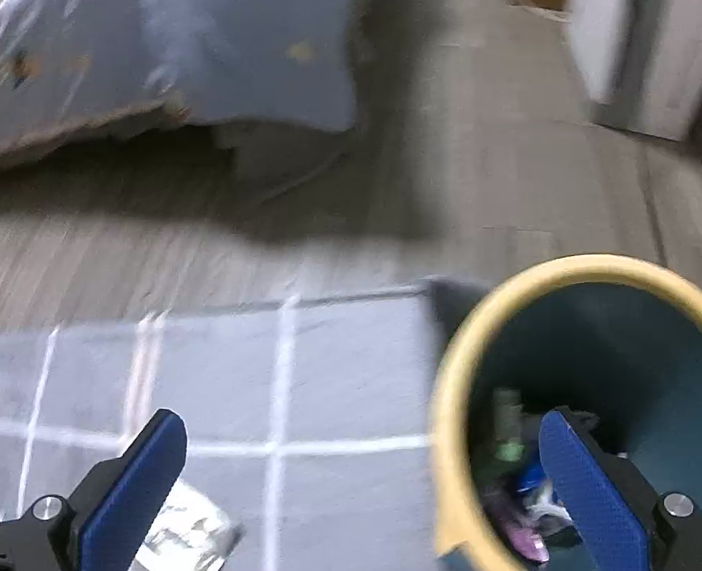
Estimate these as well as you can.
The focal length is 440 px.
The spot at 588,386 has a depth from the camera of 39.6cm.
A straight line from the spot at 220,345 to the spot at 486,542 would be 23.9cm long.
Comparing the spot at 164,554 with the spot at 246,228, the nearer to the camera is the spot at 164,554.
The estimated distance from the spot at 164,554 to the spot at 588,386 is 41.5cm.
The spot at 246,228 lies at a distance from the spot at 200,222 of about 9.7cm.
